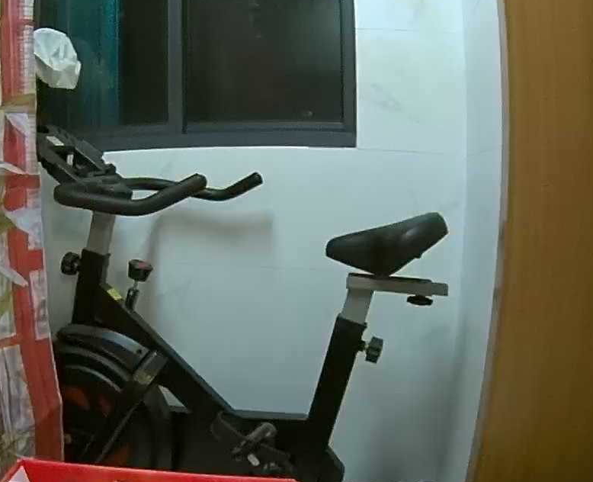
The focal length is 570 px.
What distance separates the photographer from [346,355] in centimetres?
113.3

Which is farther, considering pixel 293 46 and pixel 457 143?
pixel 293 46

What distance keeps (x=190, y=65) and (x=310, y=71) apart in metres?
0.345

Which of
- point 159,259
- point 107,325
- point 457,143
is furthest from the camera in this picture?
point 159,259

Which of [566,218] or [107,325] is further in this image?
[107,325]

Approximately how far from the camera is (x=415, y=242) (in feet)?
3.319

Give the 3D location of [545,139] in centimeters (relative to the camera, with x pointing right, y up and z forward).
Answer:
(33.8, 15.0, 71.7)

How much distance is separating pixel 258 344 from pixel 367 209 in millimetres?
447

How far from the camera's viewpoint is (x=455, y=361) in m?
1.354

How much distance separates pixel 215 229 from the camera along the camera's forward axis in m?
1.462

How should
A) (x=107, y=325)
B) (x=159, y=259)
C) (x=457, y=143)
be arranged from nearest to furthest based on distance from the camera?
(x=107, y=325) < (x=457, y=143) < (x=159, y=259)

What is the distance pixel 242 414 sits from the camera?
3.801 ft

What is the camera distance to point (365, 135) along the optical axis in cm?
138.0

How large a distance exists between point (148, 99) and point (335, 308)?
2.674 feet

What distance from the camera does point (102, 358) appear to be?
121.3 cm

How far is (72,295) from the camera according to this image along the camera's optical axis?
128.0 centimetres

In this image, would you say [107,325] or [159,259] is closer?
[107,325]

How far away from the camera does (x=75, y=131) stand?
1.638 m

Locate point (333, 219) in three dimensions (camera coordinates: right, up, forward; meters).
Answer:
(0.091, 0.055, 1.413)

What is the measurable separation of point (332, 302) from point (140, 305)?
52.2cm

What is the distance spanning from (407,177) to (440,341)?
0.412 m

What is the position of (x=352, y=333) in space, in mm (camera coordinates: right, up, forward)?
(113, -183, 1128)

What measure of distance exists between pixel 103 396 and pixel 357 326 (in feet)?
1.991
